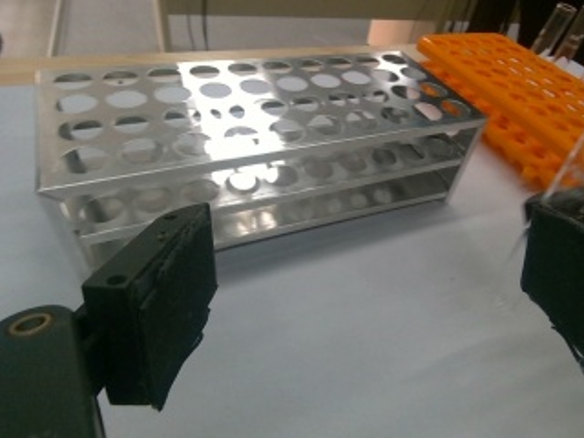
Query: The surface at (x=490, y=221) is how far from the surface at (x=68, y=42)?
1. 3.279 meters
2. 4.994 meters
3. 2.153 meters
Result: 3. 2.153 meters
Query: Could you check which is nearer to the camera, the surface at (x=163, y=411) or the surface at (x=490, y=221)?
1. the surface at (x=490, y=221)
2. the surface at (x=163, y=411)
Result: 2. the surface at (x=163, y=411)
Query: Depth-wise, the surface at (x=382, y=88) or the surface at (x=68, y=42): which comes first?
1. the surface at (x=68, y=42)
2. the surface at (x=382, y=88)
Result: 2. the surface at (x=382, y=88)
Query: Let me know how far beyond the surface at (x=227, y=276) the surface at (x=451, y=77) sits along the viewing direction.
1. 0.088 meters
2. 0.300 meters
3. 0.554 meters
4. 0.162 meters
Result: 4. 0.162 meters
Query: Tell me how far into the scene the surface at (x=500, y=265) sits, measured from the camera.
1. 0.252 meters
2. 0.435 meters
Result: 1. 0.252 meters
